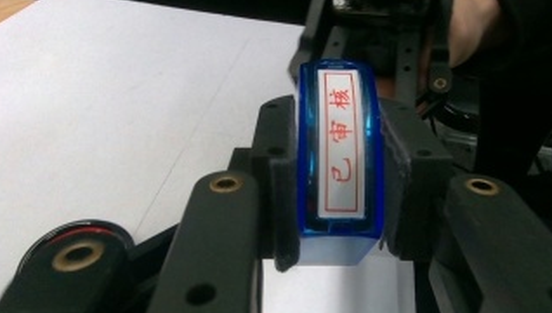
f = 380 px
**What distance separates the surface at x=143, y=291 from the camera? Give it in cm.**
6.8cm.

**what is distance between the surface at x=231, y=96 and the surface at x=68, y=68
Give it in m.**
0.183m.

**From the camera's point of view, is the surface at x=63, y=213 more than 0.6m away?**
No.

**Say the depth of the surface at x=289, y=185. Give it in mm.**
84mm.

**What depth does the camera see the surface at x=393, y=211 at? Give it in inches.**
3.5in.

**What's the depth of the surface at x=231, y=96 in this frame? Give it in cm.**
40.0cm.

